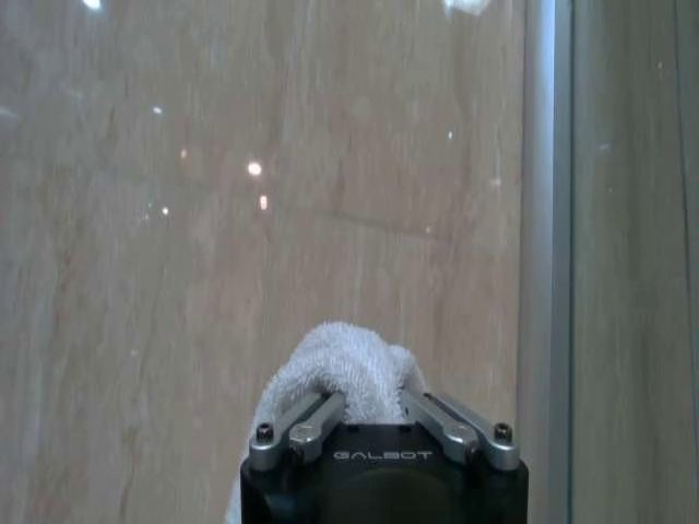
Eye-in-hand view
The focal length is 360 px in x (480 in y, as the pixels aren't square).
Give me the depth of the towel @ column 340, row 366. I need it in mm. approximately 171 mm
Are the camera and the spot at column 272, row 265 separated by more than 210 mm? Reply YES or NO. YES
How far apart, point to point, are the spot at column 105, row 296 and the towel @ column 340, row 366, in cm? approximately 23.0 cm
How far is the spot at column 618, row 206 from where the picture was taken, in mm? approximately 412 mm
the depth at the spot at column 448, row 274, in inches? approximately 14.0 in
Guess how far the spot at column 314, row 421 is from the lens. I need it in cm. approximately 14.0 cm
